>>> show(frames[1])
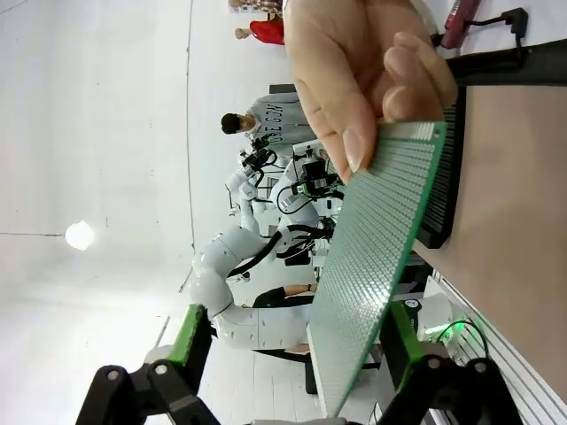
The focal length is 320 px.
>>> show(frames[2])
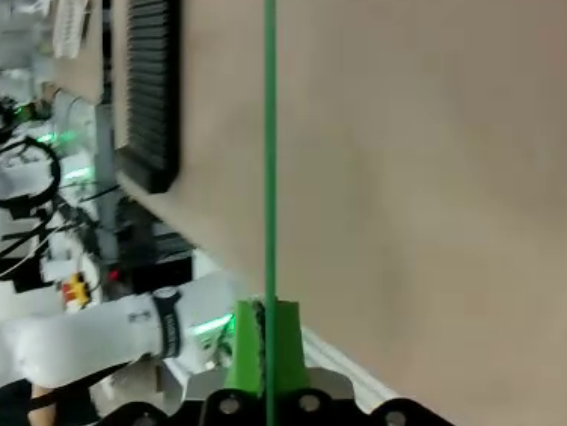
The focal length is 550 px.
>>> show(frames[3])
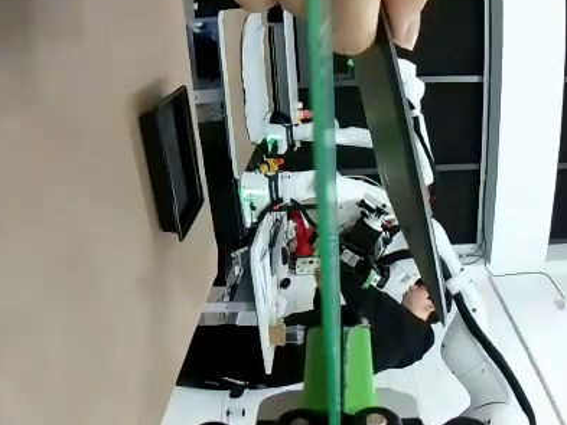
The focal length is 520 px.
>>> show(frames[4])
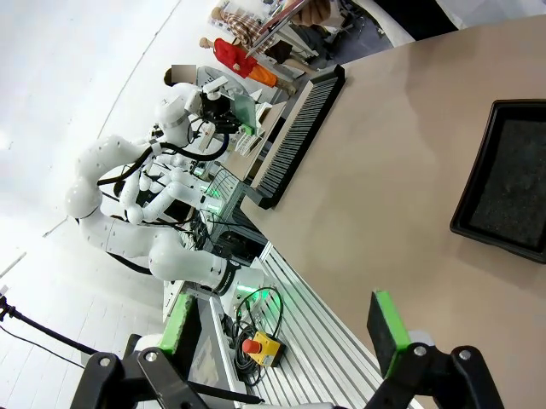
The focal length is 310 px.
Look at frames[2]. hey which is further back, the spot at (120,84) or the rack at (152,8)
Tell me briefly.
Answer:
the spot at (120,84)
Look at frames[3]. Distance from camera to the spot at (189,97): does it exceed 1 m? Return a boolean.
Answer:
false
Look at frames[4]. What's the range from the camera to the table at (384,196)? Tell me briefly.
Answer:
It's 0.49 m away.
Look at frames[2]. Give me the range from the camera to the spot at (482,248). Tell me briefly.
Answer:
Close to 0.33 m.
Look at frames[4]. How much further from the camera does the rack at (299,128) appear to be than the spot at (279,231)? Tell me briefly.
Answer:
Roughly 0.15 m farther from the camera.
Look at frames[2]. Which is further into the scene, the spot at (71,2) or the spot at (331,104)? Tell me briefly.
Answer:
The spot at (71,2) lies farther out.
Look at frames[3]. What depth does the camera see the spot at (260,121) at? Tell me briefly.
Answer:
Maybe 2.40 m.
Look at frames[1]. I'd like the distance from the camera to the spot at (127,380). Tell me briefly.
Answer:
Maybe 0.09 m.
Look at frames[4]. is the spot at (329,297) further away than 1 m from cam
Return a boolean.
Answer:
false
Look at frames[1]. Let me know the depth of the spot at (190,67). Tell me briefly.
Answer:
4.62 m, roughly.
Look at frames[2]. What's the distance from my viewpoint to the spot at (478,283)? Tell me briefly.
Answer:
Close to 0.33 m.
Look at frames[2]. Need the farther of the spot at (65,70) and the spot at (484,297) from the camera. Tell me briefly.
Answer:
The spot at (65,70) sits farther back.
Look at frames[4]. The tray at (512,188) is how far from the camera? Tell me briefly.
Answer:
The depth is 0.27 m.
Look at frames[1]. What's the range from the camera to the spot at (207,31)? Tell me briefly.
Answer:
That's 4.41 m.
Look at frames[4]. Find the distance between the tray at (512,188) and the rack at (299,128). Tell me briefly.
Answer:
Around 0.72 m, point to point.
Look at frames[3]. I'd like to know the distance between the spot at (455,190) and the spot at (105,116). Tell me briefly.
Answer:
That's roughly 4.93 m.
